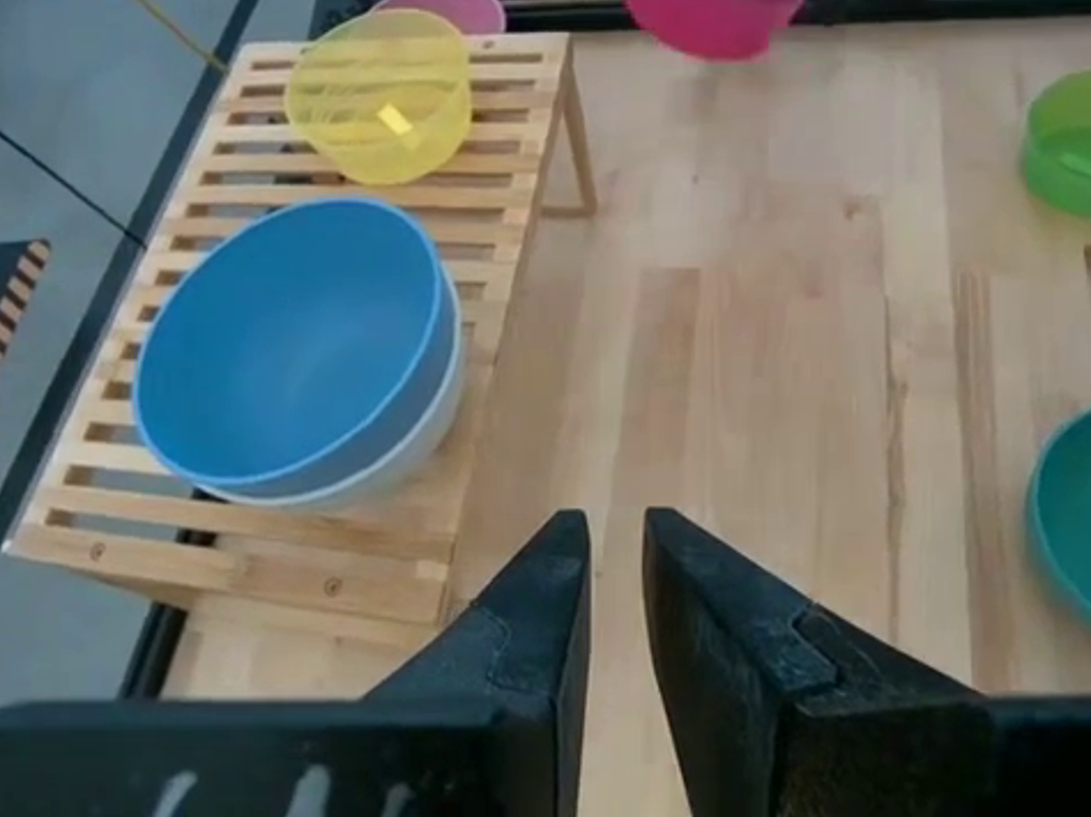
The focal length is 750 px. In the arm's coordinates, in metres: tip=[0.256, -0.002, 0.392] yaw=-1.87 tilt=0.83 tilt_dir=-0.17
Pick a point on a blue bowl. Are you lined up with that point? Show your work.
Blue bowl: pixel (291, 344)
Where the gripper would land if it went straight down: (664, 736)
Error right in the image ≈ -0.175 m
Error up in the image ≈ 0.175 m
Image right, in the arm's axes = (cos(yaw), sin(yaw)) = (cos(-1.87), sin(-1.87)) = (-0.295, -0.956)
Image up, in the arm's axes = (-sin(yaw), cos(yaw)) = (0.956, -0.295)
Move = error right * image right + error up * image up = -0.175 * (-0.295, -0.956) + 0.175 * (0.956, -0.295) = (0.219, 0.116) m
Target = tip + move = (0.256, -0.002) + (0.219, 0.116) = (0.475, 0.114) m
Length of the move = sqrt(0.219^2 + 0.116^2) = 0.248 m
Lined up (within 0.02 m)? 0.248 >= 0.02, so no
